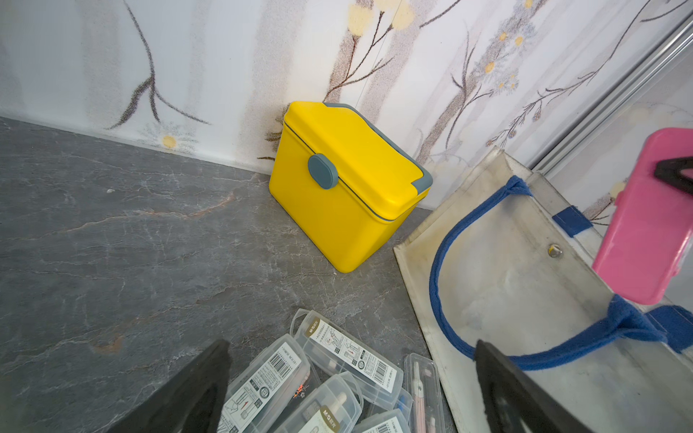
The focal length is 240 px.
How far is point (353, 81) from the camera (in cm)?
41.8
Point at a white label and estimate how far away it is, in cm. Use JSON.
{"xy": [253, 394], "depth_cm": 19.4}
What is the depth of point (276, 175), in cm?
37.9
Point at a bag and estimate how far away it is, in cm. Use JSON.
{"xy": [523, 293], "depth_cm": 24.6}
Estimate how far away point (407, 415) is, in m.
0.256
